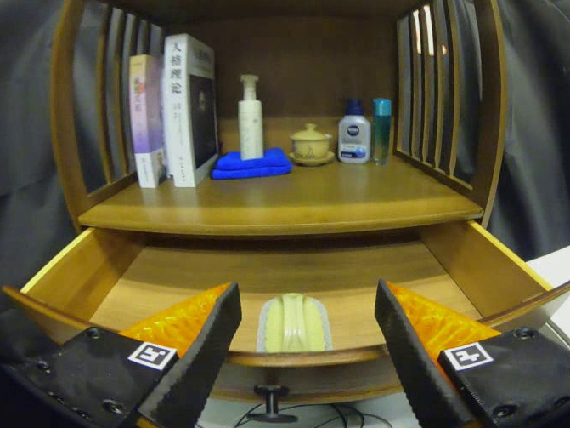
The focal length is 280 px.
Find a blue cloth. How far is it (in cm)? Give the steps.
Location: (272, 164)
Edge pixels: (214, 167), (288, 160)
Size in pixels = √((288 - 214)² + (167 - 160)²) = 74 px
Real size ≈ 12.3 cm
Distance = focal length × real size / size in pixels = 280 × 12.3 / 74 = 46.5 cm
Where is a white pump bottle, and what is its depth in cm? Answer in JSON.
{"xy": [250, 107], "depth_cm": 47.5}
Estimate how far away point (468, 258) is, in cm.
29.3
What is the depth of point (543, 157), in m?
0.774
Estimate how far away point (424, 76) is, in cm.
43.5
